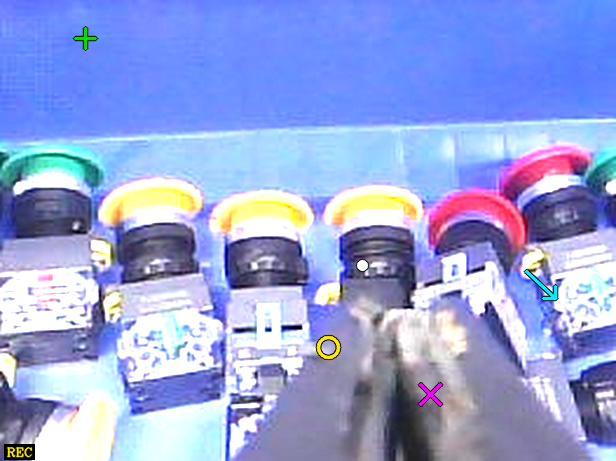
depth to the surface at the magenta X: 10.3 cm
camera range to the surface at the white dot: 42.7 cm
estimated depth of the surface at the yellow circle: 11.5 cm
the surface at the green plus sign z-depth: 43.2 cm
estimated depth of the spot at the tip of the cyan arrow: 42.3 cm
